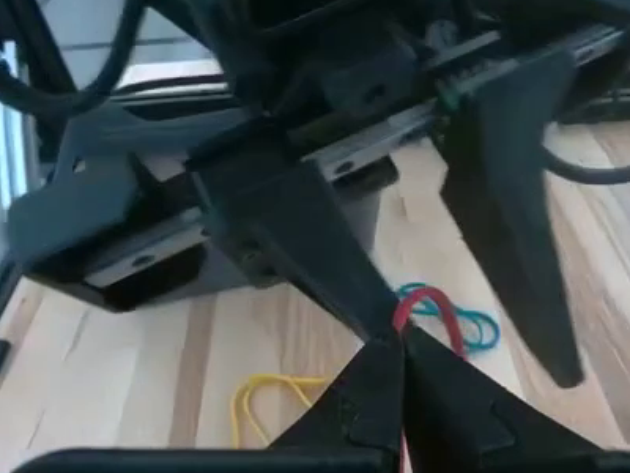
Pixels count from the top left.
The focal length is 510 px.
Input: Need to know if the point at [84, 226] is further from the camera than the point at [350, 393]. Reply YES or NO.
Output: YES
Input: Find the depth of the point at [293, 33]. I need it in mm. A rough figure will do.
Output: about 130 mm
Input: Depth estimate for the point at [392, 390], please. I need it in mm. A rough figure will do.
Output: about 74 mm
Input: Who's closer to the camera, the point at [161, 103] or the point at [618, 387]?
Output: the point at [618, 387]
